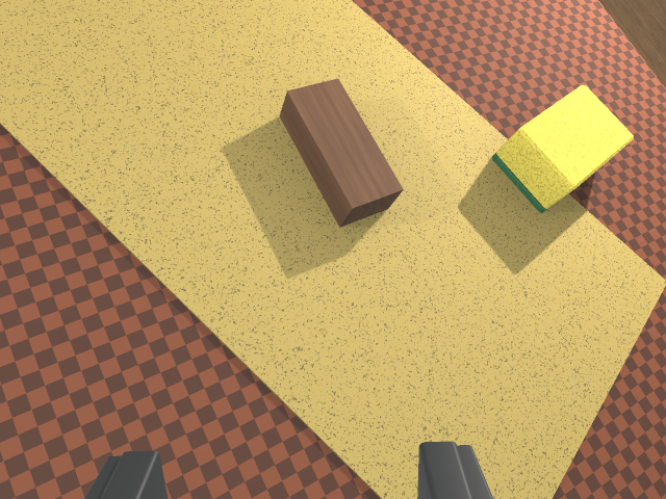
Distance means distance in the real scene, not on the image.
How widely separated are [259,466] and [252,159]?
0.195m

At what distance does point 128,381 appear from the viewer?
0.296 meters

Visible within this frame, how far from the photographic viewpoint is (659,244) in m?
0.447

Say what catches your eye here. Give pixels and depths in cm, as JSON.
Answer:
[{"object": "block", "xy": [339, 152], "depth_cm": 35.6}, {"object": "sponge", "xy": [561, 148], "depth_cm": 39.8}]

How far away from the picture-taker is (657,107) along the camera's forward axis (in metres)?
0.518

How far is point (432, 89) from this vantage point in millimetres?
442

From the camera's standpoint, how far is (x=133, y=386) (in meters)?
0.295

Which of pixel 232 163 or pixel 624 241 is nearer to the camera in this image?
pixel 232 163

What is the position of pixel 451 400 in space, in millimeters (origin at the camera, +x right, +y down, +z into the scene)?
(74, 95, 340)

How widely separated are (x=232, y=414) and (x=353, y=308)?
98mm

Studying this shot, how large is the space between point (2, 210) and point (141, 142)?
0.295 feet

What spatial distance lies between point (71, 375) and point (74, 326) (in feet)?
0.088

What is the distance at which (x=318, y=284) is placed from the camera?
13.64 inches

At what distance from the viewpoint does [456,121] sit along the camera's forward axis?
0.436m

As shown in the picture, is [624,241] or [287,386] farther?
[624,241]

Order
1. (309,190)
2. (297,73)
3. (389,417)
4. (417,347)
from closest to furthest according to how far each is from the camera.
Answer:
(389,417)
(417,347)
(309,190)
(297,73)

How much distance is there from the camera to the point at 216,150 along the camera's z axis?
36.5cm

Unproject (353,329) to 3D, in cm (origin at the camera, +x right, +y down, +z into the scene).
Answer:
(1.3, 5.0, 34.1)
